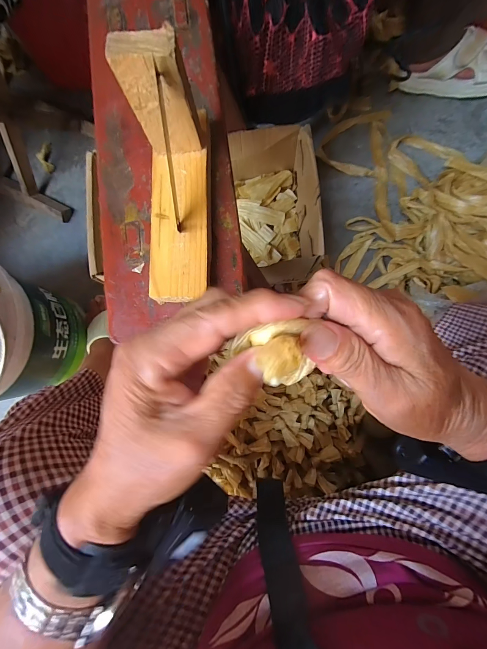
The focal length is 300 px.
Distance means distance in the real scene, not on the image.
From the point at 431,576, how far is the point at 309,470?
0.873 ft

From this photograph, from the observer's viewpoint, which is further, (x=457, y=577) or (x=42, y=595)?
(x=457, y=577)

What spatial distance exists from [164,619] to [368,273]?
625 millimetres

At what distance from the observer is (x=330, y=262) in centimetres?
64.2

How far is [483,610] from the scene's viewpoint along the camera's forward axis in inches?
8.52

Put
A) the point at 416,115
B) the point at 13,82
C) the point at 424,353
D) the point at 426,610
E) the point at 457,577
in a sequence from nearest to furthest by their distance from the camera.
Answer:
1. the point at 424,353
2. the point at 426,610
3. the point at 457,577
4. the point at 416,115
5. the point at 13,82

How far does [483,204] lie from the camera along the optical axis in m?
0.568

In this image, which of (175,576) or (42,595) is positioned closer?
(42,595)

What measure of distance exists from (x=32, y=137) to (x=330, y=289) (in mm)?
936

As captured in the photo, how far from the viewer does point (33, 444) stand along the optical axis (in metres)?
0.253

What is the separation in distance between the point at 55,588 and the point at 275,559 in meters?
0.183

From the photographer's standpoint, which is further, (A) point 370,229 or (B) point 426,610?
(A) point 370,229

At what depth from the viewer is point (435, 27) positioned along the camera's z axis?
1.947 feet

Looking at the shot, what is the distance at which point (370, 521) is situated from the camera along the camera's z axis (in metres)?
0.279

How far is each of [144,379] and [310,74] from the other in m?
0.427

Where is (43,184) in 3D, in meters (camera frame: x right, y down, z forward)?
(-0.497, -0.346, 0.738)

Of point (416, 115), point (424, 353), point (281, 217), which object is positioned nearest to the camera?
point (424, 353)

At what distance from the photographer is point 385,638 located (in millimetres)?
195

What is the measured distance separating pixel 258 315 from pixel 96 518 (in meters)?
0.124

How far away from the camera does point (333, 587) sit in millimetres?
230

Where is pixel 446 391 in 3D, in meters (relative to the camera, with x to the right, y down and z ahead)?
(0.094, 0.031, 0.137)

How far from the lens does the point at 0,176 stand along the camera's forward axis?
0.723 meters

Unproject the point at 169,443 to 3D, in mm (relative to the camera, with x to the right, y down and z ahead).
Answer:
(-32, 51, 127)
